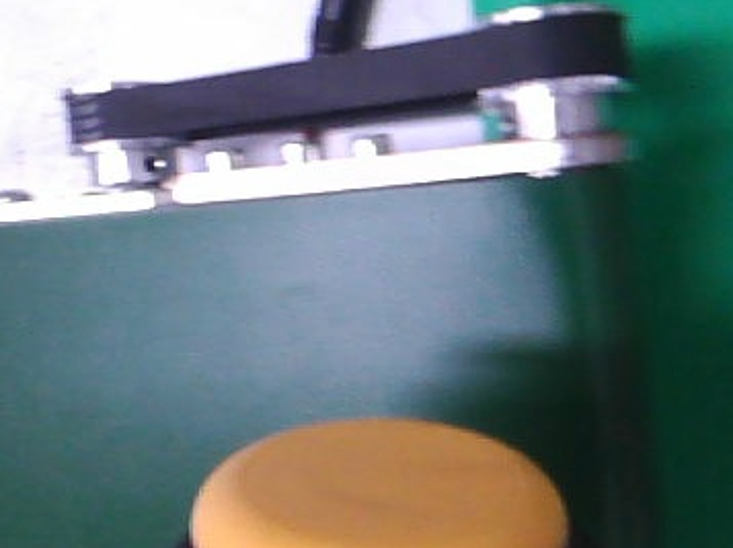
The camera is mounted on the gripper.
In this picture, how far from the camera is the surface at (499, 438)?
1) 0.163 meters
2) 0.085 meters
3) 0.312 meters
1) 0.163 meters
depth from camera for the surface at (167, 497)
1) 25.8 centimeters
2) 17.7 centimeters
2) 17.7 centimeters
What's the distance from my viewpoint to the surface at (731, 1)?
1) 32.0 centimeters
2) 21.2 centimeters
2) 21.2 centimeters
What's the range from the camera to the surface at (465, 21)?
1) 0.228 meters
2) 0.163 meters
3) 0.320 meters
1) 0.228 meters
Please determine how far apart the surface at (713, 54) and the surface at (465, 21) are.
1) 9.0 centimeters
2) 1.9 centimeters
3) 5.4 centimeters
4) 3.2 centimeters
3) 5.4 centimeters
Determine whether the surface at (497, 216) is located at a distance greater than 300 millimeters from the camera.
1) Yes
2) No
2) No
